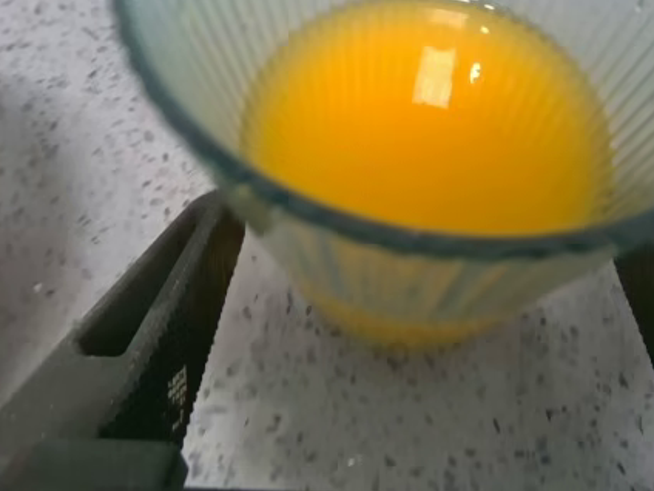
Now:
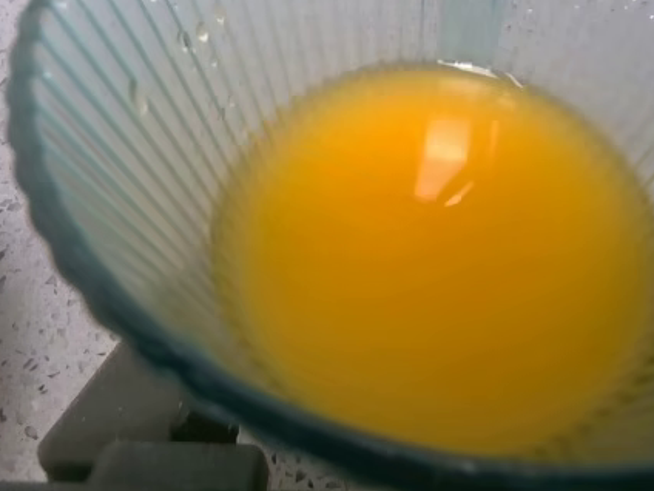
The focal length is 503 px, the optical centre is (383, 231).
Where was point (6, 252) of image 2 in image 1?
[58, 123]
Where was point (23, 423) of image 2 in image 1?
[80, 266]
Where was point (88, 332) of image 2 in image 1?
[131, 198]
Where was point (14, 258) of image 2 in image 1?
[65, 129]
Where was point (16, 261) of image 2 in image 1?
[67, 132]
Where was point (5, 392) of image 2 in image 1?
[63, 241]
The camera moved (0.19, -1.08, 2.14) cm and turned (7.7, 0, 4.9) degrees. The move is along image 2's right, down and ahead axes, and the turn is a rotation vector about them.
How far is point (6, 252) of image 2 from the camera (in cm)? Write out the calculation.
Same point in image 1: (58, 123)
Lens distortion: small
Corrected for the turn = (58, 123) rotated by (-7.7, 0, -4.9) degrees = (58, 220)
Shift in x = 58 - 6 = 52 px
Pixels from centre = 58 - 383 = -325 px
Depth = (focal length * move right - pixels from centre * move ahead) / shift = (503 * 0.19 - (-325) * 2.14) / 52 = (95.57 - (-695.5)) / 52 = 791.07 / 52 = 15.2 cm
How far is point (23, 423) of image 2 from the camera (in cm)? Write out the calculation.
Same point in image 1: (80, 266)
Lens distortion: small
Corrected for the turn = (80, 266) rotated by (-7.7, 0, -4.9) degrees = (80, 362)
Shift in y = 362 - 423 = -61 px
Pixels from centre = 362 - 231 = 131 px
Depth = (focal length * move down - pixels from centre * move ahead) / shift = (503 * (-1.08) - 131 * 2.14) / (-61) = (-543.24 - 280.34) / (-61) = -823.58 / (-61) = 13.5 cm
